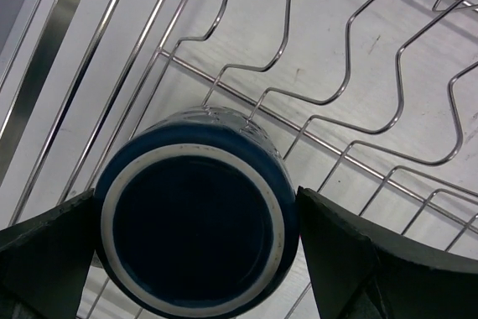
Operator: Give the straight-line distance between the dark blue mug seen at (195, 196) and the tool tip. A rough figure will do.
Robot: about 0.03 m
